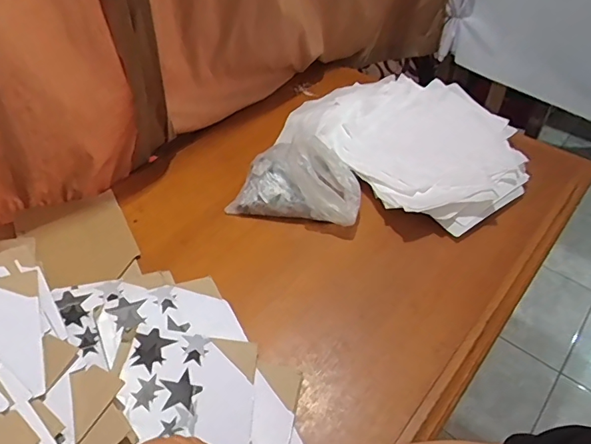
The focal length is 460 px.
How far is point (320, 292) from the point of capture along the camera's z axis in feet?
2.669

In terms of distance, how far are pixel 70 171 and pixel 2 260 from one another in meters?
0.232

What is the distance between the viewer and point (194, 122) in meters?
1.098

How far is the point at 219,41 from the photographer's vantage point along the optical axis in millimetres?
1030

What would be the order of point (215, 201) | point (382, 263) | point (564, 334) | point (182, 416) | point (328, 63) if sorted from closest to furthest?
point (182, 416) → point (382, 263) → point (215, 201) → point (328, 63) → point (564, 334)

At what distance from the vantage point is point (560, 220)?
0.992 m

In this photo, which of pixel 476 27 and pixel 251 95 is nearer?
pixel 251 95

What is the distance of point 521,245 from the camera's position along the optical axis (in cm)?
94.7

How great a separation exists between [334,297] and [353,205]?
188 mm

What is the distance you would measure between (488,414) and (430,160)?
35.97 inches

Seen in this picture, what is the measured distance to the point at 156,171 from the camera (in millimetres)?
1049

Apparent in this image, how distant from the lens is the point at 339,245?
0.888m

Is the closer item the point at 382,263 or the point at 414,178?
the point at 382,263

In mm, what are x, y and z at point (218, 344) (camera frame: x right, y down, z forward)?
(-117, 185, 706)

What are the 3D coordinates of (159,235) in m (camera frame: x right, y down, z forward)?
(-0.266, 0.027, 0.904)

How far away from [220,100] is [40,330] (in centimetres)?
68.2

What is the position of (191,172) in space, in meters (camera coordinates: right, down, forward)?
(-0.225, -0.107, 0.999)

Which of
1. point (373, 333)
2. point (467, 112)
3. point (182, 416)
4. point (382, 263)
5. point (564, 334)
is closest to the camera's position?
point (182, 416)

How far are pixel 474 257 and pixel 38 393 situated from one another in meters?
0.749

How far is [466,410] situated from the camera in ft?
4.763

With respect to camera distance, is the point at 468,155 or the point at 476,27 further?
the point at 476,27

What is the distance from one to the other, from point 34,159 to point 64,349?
386 mm

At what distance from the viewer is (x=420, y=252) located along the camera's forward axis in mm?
875
